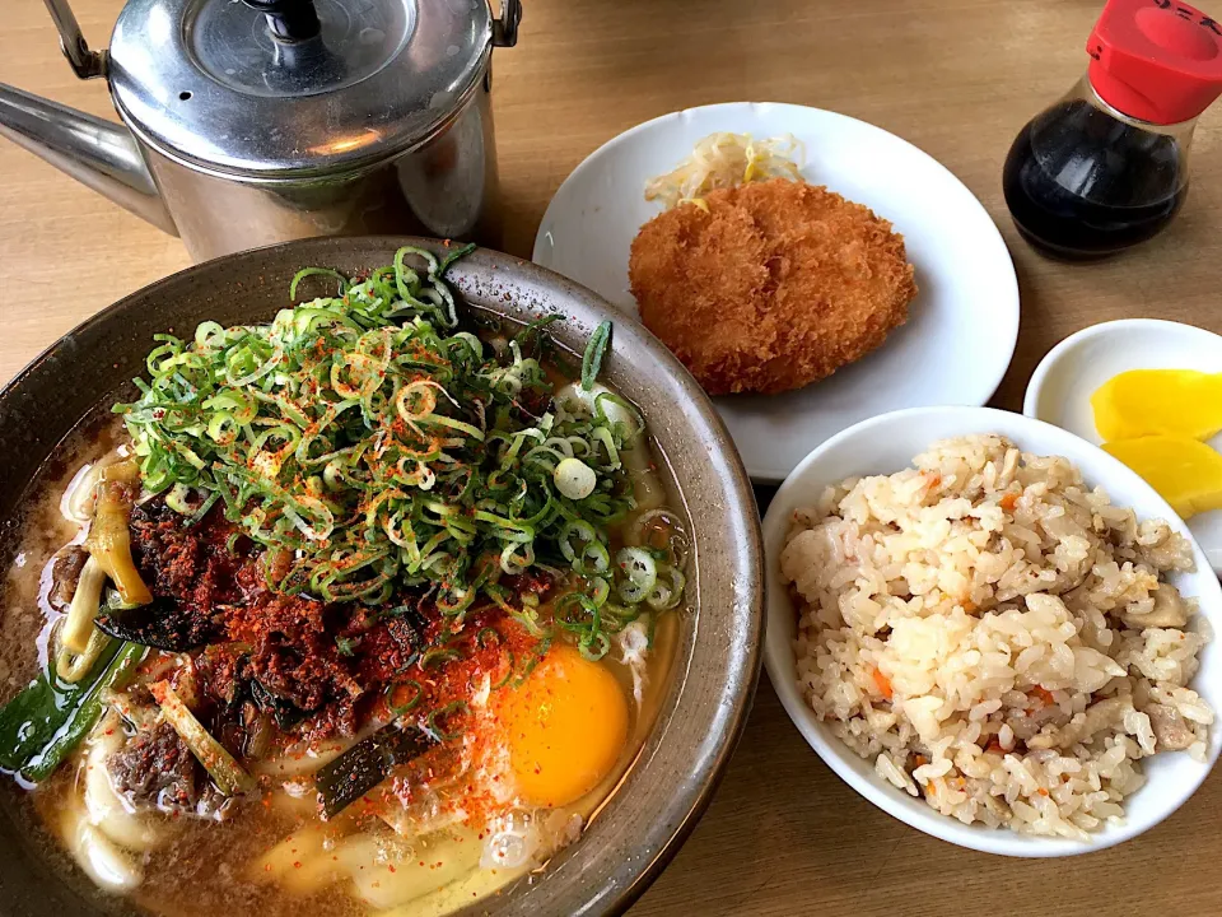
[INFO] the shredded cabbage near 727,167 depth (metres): 0.429
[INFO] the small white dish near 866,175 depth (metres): 0.437
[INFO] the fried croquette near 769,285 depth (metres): 0.397
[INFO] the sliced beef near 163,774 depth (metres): 0.302
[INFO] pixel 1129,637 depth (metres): 0.328
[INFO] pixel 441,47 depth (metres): 0.335
